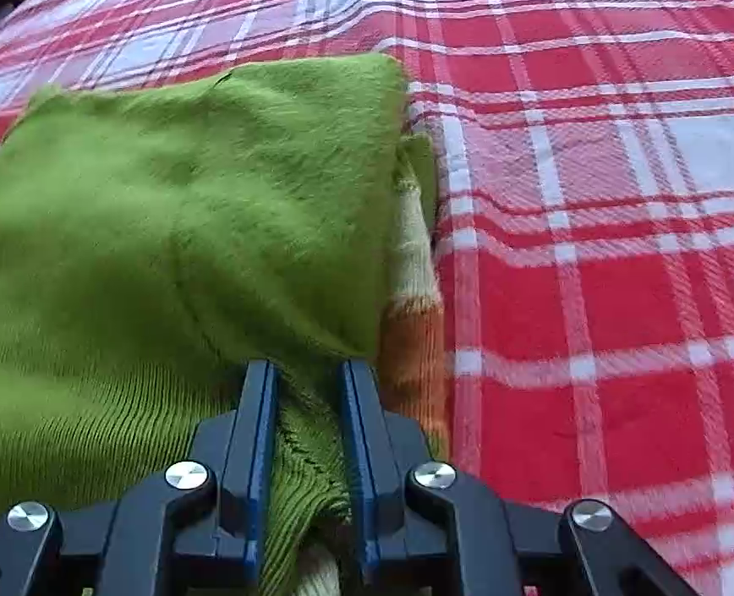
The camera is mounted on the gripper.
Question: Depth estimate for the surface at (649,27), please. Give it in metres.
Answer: 0.222

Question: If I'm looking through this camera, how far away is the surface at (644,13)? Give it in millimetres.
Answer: 231

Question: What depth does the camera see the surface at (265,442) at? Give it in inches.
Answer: 3.6

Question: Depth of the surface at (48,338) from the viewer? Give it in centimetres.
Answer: 12.2

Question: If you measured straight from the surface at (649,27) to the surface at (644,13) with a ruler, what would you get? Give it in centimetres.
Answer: 1.7

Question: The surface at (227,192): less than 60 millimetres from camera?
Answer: no

